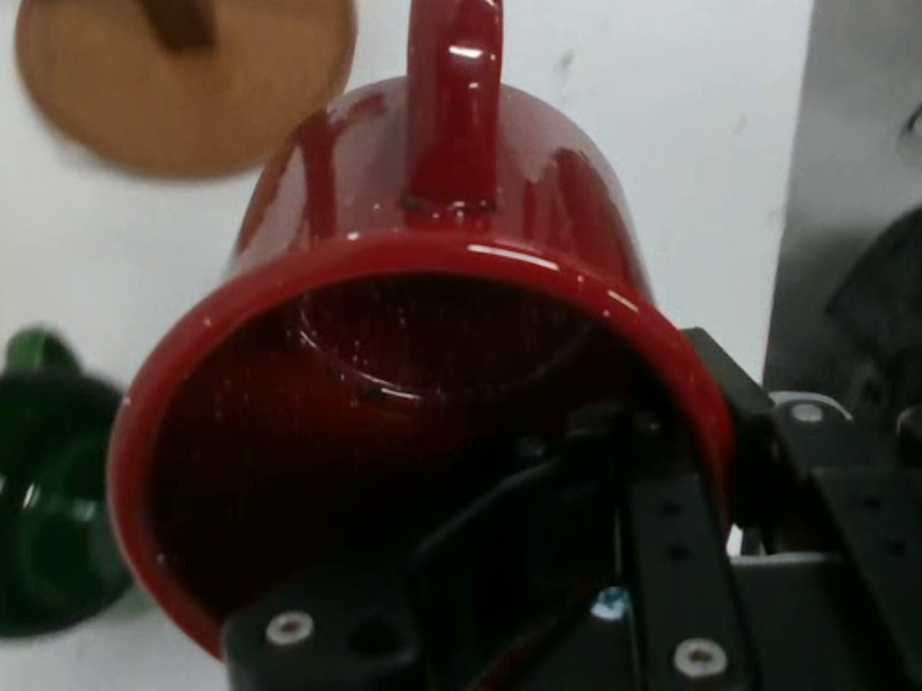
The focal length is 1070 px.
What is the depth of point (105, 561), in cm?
41.1
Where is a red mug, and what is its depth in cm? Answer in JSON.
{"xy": [445, 303], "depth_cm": 22.3}
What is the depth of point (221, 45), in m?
0.464
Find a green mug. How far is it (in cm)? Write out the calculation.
Pixel: (20, 499)
Opposite edges: (31, 331), (31, 635)
Apparent size = 635 − 331 = 304 px
Real size ≈ 10.5 cm
Distance = focal length × real size / apparent size = 1070 × 10.5 / 304 = 37.0 cm
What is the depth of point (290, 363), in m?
0.214
